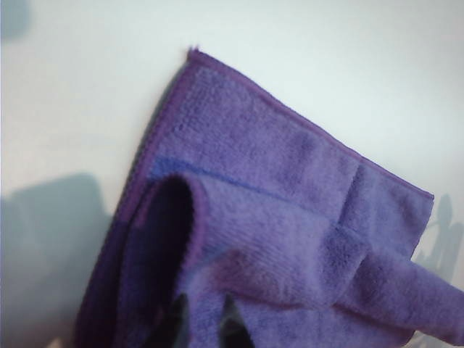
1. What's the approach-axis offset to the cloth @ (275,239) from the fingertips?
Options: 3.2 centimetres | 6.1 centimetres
6.1 centimetres
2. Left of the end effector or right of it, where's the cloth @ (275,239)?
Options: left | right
right
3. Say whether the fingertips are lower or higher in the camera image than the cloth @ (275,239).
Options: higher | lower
lower
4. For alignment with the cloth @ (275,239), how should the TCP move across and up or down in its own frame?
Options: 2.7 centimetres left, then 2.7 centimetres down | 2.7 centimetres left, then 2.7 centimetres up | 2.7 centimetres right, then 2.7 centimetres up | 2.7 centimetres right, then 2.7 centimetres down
2.7 centimetres right, then 2.7 centimetres down
